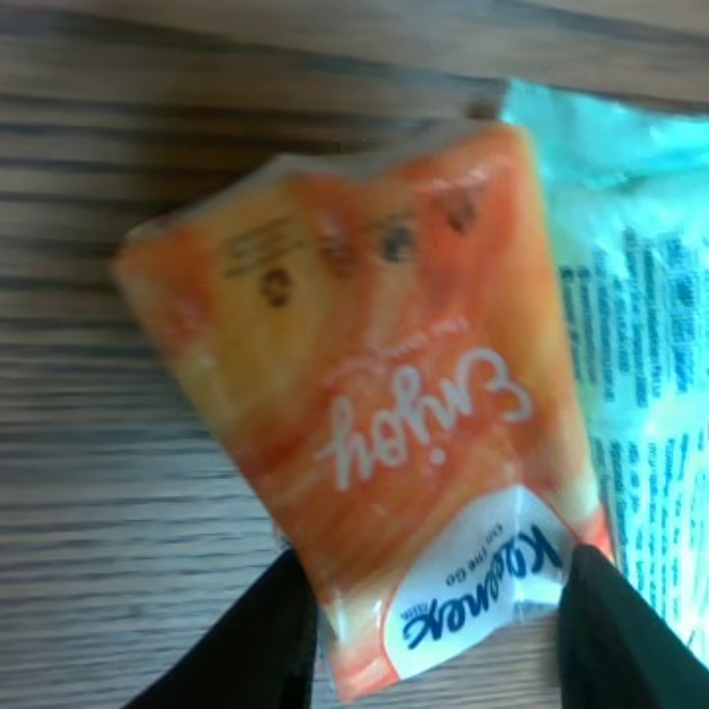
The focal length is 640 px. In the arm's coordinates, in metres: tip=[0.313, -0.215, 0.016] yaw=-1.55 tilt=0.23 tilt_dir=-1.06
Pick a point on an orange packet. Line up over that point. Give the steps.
Orange packet: pixel (343, 294)
Spot straight below the gripper: (425, 583)
Gap right in the picture ≈ -0.010 m
Gap up in the picture ≈ 0.046 m
Picture right, in the arm's axes = (cos(yaw), sin(yaw)) = (cos(-1.55), sin(-1.55)) = (0.021, -1.000)
Picture up, in the arm's axes = (-sin(yaw), cos(yaw)) = (1.000, 0.021)
Move = gap right · picture right + gap up · picture up = -0.010 · (0.021, -1.000) + 0.046 · (1.000, 0.021) = (0.046, 0.011) m
New position = tip + move = (0.313, -0.215) + (0.046, 0.011) = (0.359, -0.204) m
Distance to move = √(0.046² + 0.011²) = 0.047 m
Already lined up (within 0.02 m)? 0.047 ≥ 0.02, so no
